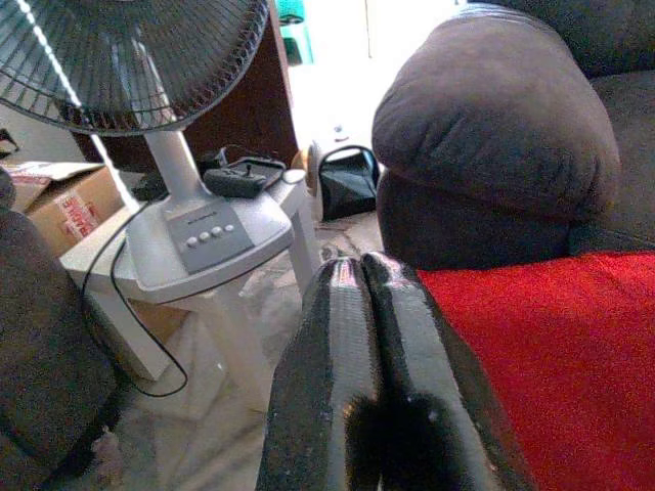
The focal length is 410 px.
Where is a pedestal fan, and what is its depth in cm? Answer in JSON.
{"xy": [94, 67], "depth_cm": 40.4}
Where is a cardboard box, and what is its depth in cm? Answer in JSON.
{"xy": [67, 209], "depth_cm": 74.0}
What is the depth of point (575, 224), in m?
0.439
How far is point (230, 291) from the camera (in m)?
0.591
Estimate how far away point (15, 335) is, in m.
0.582
